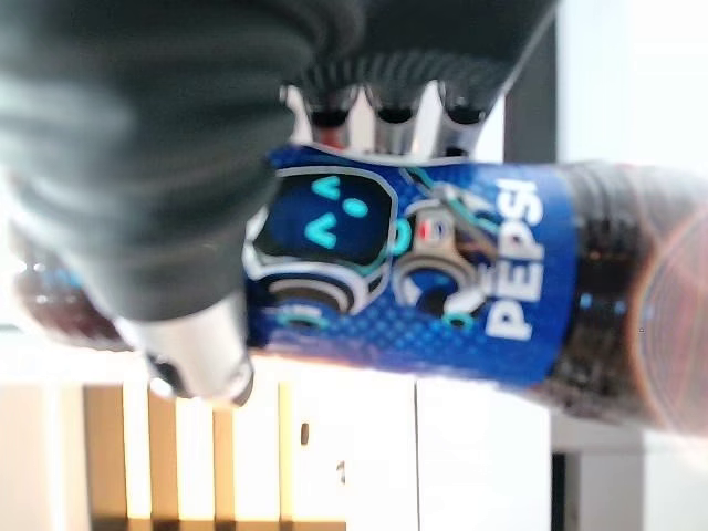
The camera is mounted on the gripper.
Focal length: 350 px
Depth estimate for the spot at (511,259), please. Answer in cm. Number only. 7.5
Would the spot at (325,151) be more than 6cm from the camera in this shot? yep
What's the range from the camera to the spot at (305,292)? Answer in cm. Number only. 8.0
Checking: how far is the spot at (660,291) from my camera right now? Answer in cm. Number only. 6.8
